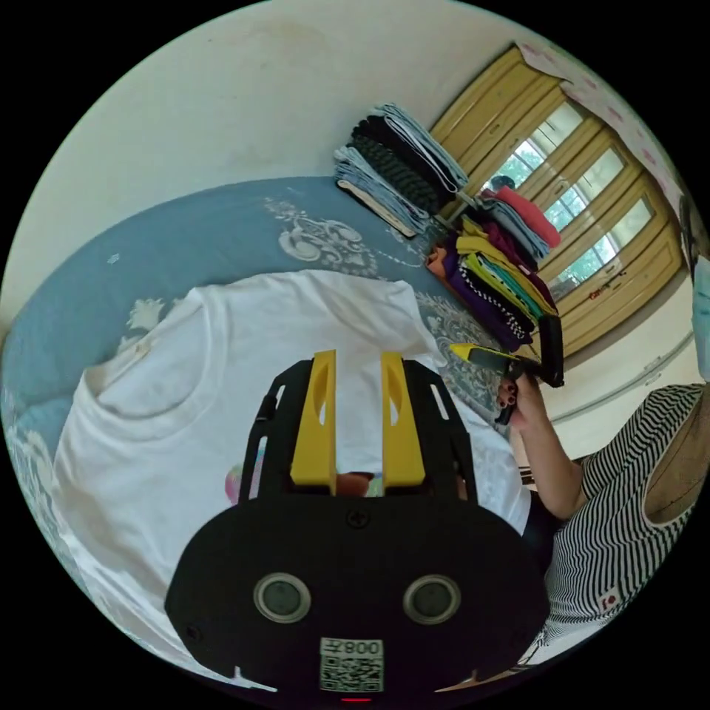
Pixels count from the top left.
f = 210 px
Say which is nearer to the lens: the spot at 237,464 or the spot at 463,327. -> the spot at 237,464
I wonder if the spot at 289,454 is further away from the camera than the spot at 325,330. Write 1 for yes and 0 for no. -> 0
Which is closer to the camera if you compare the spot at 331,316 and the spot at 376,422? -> the spot at 376,422
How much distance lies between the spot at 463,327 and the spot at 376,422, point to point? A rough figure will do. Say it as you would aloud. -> fourteen inches
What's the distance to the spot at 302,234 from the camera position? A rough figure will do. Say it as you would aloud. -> thirteen inches
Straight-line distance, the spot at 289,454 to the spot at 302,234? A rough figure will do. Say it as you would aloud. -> fifteen inches
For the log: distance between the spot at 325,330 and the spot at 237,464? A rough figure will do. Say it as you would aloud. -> seven inches
